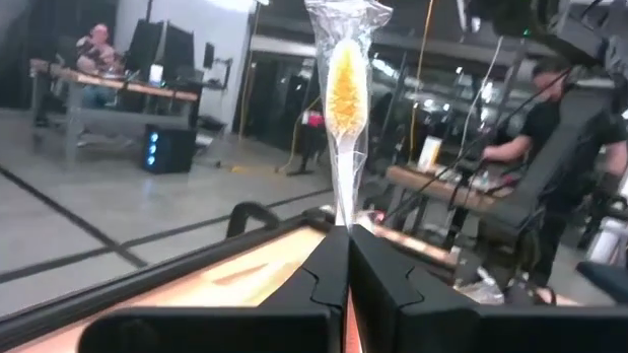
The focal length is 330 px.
Measured from the camera, the point at (54, 342) is 0.28 metres away.
The point at (25, 102) lies at roughly 3.77 metres from the camera.
From where the picture was taken, the point at (197, 229) is about 2.52 metres away.
